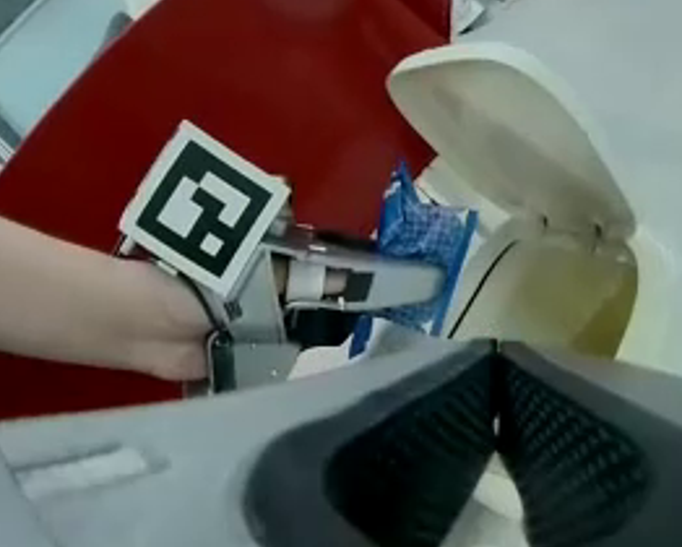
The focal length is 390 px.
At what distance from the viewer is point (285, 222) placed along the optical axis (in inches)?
9.67

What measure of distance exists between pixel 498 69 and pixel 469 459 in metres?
0.19

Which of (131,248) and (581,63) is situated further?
(581,63)

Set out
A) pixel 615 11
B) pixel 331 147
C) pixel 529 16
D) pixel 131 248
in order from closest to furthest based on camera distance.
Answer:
pixel 131 248 → pixel 331 147 → pixel 615 11 → pixel 529 16

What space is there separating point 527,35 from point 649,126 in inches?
40.12

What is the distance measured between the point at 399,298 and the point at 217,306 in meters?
0.11

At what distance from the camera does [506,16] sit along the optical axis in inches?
66.41

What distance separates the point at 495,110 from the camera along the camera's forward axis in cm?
22.8

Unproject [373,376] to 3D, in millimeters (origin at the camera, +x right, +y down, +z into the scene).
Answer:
(7, 24, 97)

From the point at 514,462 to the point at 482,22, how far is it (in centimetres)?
242.6

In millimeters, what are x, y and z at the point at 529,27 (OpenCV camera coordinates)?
(833, -1143, 1442)

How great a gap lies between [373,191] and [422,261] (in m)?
0.12

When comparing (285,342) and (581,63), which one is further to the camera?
(581,63)

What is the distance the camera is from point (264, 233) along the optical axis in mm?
214

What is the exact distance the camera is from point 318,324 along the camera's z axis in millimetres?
291

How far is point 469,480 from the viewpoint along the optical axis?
0.369ft

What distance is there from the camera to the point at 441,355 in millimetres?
104

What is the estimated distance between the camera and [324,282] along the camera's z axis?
25.0 centimetres

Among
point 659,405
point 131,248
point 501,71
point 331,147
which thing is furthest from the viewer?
point 331,147

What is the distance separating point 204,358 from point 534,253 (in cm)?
32.1

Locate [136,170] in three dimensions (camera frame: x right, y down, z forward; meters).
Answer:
(-0.159, -0.069, 0.303)

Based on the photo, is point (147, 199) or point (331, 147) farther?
point (331, 147)

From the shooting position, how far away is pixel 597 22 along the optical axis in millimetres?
1079
